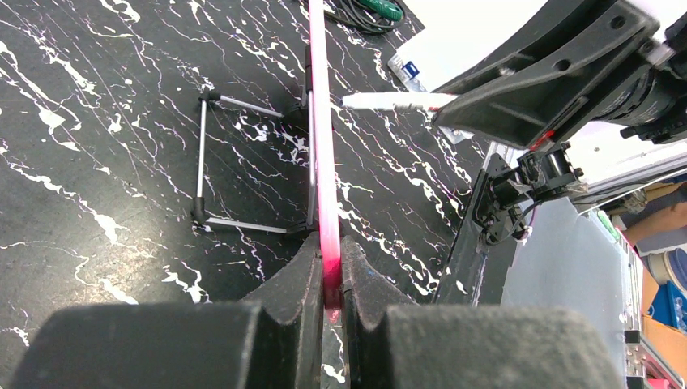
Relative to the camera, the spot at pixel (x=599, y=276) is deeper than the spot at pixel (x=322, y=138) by 668 mm.
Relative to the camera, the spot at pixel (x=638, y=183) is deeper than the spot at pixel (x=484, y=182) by 110 mm.
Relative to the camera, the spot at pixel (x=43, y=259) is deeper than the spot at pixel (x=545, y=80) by 53 mm.
